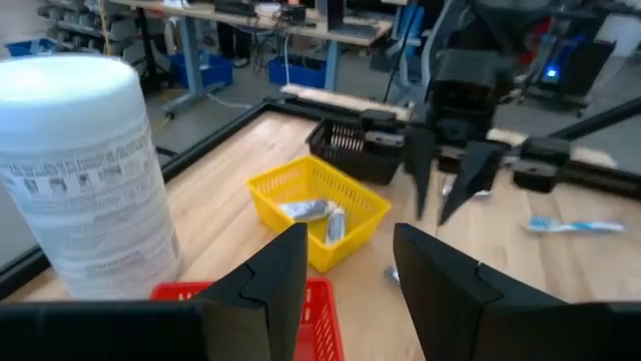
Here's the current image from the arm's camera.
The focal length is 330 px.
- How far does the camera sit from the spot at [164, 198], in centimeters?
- 30.4 cm.
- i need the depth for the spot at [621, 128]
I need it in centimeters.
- 292.5 cm.
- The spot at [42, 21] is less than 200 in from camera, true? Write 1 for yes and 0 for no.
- 1
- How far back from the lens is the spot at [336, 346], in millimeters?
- 248 mm.
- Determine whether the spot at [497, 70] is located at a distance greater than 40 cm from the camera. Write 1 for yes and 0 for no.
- 0
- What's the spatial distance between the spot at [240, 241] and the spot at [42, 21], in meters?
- 3.346 m.
